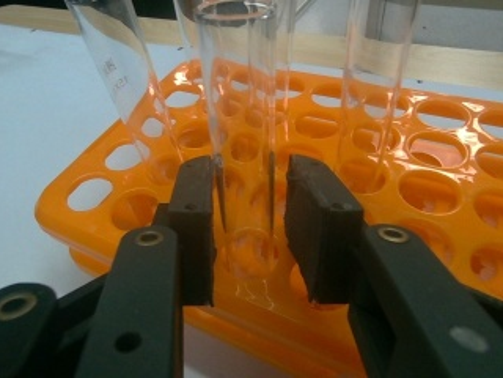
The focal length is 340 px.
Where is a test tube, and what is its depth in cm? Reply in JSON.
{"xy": [112, 33], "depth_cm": 8.8}
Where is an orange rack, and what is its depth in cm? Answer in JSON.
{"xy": [466, 188], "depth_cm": 11.3}
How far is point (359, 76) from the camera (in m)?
0.096
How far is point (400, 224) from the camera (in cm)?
10.7
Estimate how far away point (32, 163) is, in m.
0.224
